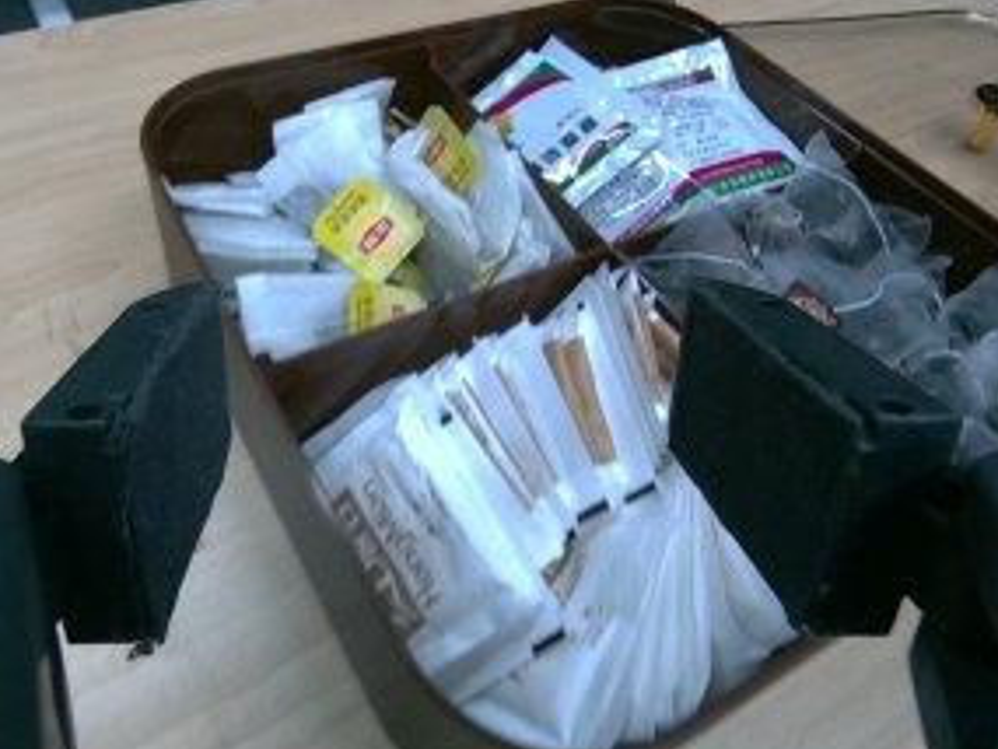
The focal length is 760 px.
From the image, the width of the yellow tag seen at (369, 225) is estimated at 30 mm.
